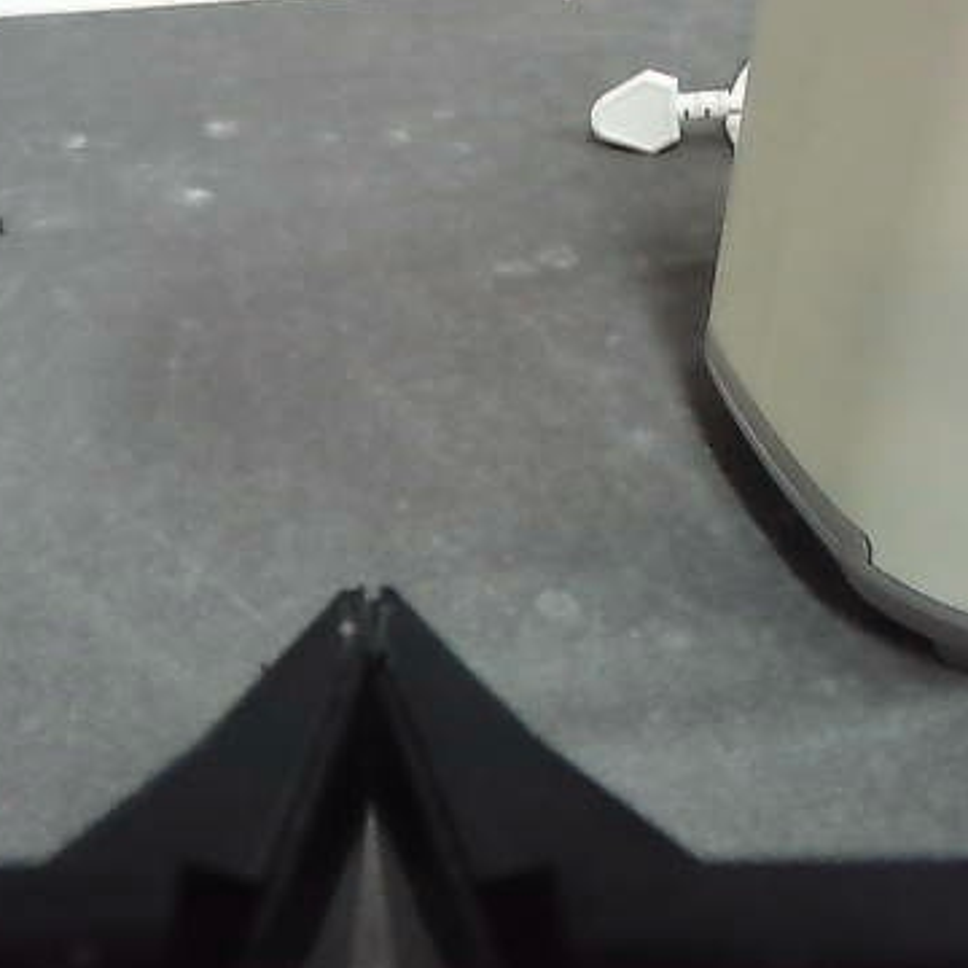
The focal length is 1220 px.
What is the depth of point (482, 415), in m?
0.361
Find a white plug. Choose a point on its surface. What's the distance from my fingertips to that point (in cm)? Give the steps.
Where the fingertips would meet: at (366, 627), depth ≈ 13.3 cm
White plug: at (643, 111), depth ≈ 52.0 cm
Ahead = object depth − fingertip depth = 52.0 − 13.3 = 38.7 cm
Right of the fingertips ≈ 11.7 cm
Down from the fingertips ≈ -14.2 cm
Straight-line distance = √(ahead² + right² + down²) = √(38.7² + 11.7² + (-14.2)²) = 42.9 cm
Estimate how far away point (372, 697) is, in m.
0.109
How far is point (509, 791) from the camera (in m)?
0.086
